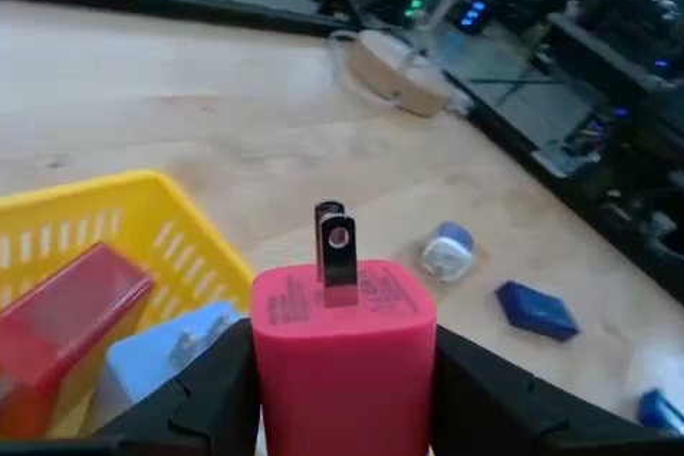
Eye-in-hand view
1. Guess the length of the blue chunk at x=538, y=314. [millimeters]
Best guess, 64 mm.
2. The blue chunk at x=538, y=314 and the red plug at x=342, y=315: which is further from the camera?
Looks like the blue chunk.
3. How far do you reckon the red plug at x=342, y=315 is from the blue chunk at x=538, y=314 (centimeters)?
I get 31.5 cm.
